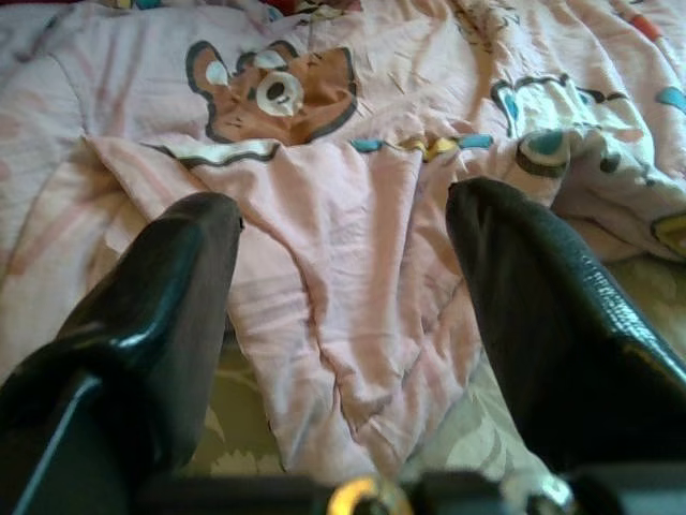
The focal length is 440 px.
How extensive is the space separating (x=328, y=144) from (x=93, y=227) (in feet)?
0.666

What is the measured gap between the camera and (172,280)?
6.1 cm

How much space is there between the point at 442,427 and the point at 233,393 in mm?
145

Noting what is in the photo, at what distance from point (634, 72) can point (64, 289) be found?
0.690 meters

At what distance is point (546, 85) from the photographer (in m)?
0.518

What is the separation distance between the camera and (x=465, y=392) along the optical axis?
11.77 inches

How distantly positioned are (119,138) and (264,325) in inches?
7.66

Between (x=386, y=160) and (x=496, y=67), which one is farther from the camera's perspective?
(x=496, y=67)

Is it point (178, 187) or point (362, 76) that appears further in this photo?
point (362, 76)

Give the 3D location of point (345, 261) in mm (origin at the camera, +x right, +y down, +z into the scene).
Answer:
(4, 5, 293)

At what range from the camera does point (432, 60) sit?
1.728 feet

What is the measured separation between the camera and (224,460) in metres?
0.289

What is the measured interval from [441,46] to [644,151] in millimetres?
269

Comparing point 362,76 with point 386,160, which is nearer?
point 386,160

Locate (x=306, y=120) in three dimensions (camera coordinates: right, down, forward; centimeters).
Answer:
(-3.5, -13.8, 44.1)

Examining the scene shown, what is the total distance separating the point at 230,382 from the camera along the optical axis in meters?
0.299

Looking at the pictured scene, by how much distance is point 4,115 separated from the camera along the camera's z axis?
300 mm

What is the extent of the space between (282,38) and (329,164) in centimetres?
29.0

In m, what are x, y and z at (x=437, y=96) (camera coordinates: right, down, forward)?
(0.112, -0.180, 0.485)

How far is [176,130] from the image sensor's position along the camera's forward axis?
39.0cm

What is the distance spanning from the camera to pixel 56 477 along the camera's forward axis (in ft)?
0.163

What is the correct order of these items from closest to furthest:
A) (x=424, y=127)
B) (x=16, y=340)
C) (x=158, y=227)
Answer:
1. (x=158, y=227)
2. (x=16, y=340)
3. (x=424, y=127)

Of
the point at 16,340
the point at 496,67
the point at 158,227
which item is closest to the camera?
the point at 158,227
